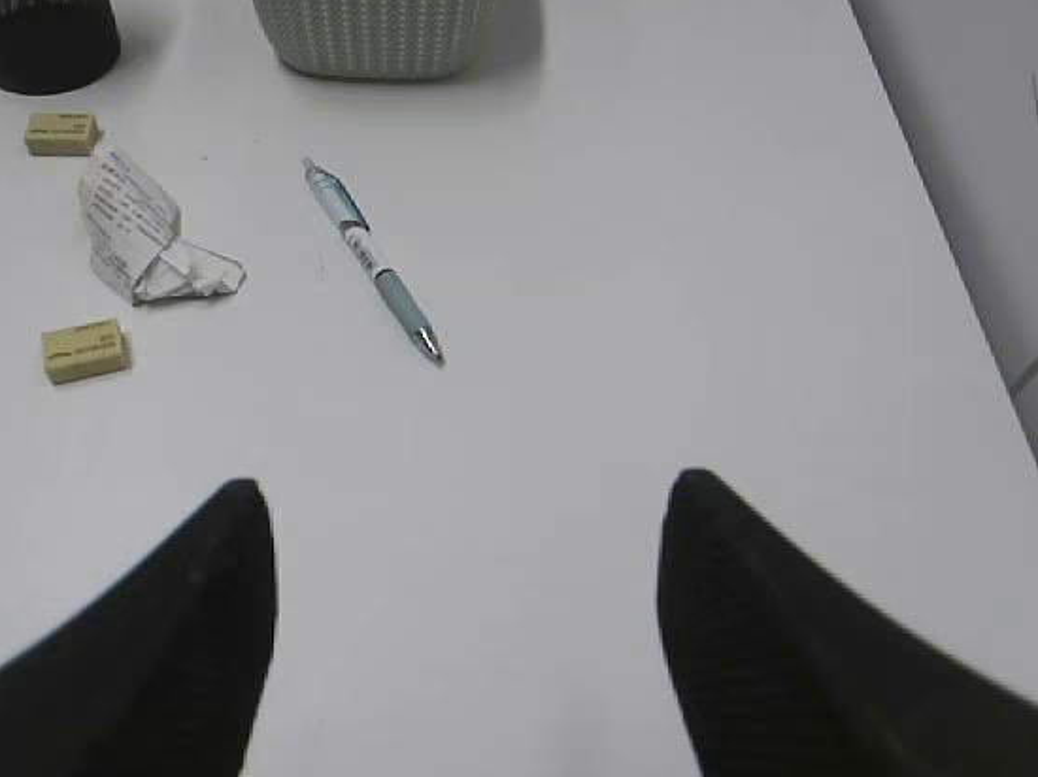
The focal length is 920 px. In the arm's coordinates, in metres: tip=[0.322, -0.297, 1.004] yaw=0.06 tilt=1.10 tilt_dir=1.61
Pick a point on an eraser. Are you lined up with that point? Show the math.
Eraser: pixel (91, 349)
Spot straight below the gripper: below the picture
Error right in the picture: about -0.150 m
Error up in the picture: about 0.196 m
Picture right, in the arm's axes = (cos(yaw), sin(yaw)) = (cos(0.06), sin(0.06)) = (0.998, 0.060)
Picture up, in the arm's axes = (-sin(yaw), cos(yaw)) = (-0.060, 0.998)
Move = error right * picture right + error up * picture up = -0.150 * (0.998, 0.060) + 0.196 * (-0.060, 0.998) = (-0.161, 0.187) m
Goal = tip + move = (0.322, -0.297) + (-0.161, 0.187) = (0.161, -0.110) m
Length of the move = sqrt((-0.161)^2 + 0.187^2) = 0.247 m
Lined up (within 0.02 m)? 0.247 >= 0.02, so no
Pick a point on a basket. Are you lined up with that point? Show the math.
Basket: pixel (351, 4)
Spot straight below the gripper: below the picture
Error right in the picture: about -0.050 m
Error up in the picture: about 0.393 m
Picture right, in the arm's axes = (cos(yaw), sin(yaw)) = (cos(0.06), sin(0.06)) = (0.998, 0.060)
Picture up, in the arm's axes = (-sin(yaw), cos(yaw)) = (-0.060, 0.998)
Move = error right * picture right + error up * picture up = -0.050 * (0.998, 0.060) + 0.393 * (-0.060, 0.998) = (-0.073, 0.389) m
Goal = tip + move = (0.322, -0.297) + (-0.073, 0.389) = (0.249, 0.092) m
Length of the move = sqrt((-0.073)^2 + 0.389^2) = 0.396 m
Lined up (within 0.02 m)? 0.396 >= 0.02, so no
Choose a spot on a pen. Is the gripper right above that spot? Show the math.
Pen: pixel (325, 187)
Spot straight below the gripper: below the picture
Error right in the picture: about -0.062 m
Error up in the picture: about 0.310 m
Picture right, in the arm's axes = (cos(yaw), sin(yaw)) = (cos(0.06), sin(0.06)) = (0.998, 0.060)
Picture up, in the arm's axes = (-sin(yaw), cos(yaw)) = (-0.060, 0.998)
Move = error right * picture right + error up * picture up = -0.062 * (0.998, 0.060) + 0.310 * (-0.060, 0.998) = (-0.080, 0.306) m
Goal = tip + move = (0.322, -0.297) + (-0.080, 0.306) = (0.242, 0.009) m
Length of the move = sqrt((-0.080)^2 + 0.306^2) = 0.316 m
Lined up (within 0.02 m)? 0.316 >= 0.02, so no
